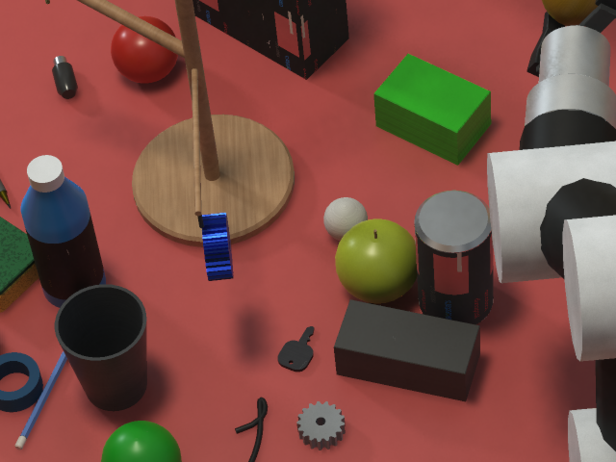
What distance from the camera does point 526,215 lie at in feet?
5.615

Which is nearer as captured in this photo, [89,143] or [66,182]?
[66,182]

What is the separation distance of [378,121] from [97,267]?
30.8 centimetres

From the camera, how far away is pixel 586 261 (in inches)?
62.35

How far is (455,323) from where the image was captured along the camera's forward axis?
6.349 feet

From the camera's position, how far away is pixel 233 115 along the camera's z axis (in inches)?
84.69

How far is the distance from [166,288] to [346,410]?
0.212 metres

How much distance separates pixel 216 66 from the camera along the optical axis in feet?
7.183

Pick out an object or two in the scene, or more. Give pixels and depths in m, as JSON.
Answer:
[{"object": "block", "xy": [432, 109], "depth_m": 2.074}, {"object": "plug", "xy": [64, 78], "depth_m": 2.167}]

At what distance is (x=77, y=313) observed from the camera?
6.327 feet

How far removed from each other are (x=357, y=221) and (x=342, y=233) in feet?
0.057

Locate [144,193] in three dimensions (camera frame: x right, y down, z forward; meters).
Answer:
(-0.150, -0.034, 2.083)

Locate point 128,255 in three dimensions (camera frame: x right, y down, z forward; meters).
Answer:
(-0.163, 0.022, 2.059)

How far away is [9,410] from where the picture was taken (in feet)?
6.439

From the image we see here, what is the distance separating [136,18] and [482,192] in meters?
0.361

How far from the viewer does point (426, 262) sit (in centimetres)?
191.7

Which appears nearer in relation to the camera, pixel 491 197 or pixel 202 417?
pixel 491 197
